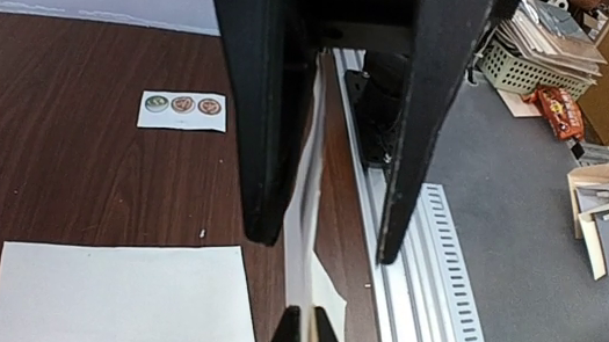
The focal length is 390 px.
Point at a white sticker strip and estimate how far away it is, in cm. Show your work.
Pixel: (164, 109)
Edge pixels: (139, 108), (226, 112)
Size in pixels = √((226 - 139)² + (112 - 108)²) = 87 px
Real size ≈ 11.7 cm
Depth = focal length · real size / size in pixels = 390 · 11.7 / 87 = 52.4 cm
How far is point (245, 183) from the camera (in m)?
0.089
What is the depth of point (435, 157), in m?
0.552
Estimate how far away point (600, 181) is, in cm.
54.1
